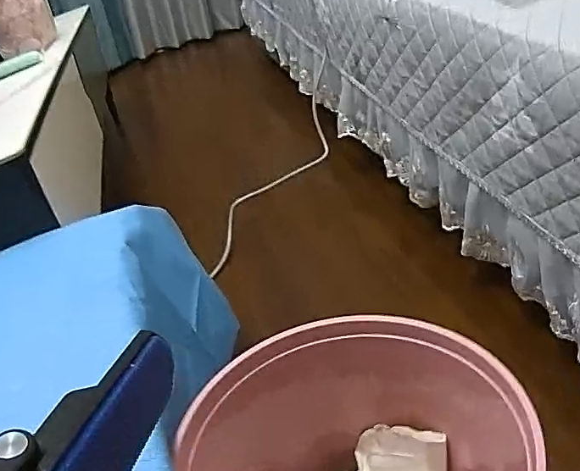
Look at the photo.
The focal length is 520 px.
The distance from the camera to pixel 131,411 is 9.9 cm.
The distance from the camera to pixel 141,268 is 48.9 cm.
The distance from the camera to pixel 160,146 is 145.3 cm.
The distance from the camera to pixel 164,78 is 195.3 cm.
